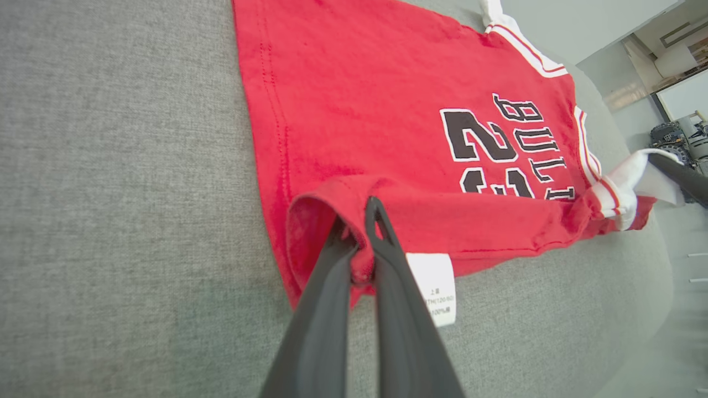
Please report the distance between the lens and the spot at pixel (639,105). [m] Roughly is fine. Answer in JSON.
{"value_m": 2.40}
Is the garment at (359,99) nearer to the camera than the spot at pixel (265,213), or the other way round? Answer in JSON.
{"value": "spot at pixel (265,213)"}
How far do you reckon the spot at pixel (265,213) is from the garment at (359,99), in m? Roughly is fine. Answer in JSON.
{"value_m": 0.10}
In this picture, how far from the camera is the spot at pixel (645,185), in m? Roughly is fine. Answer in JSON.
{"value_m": 0.25}
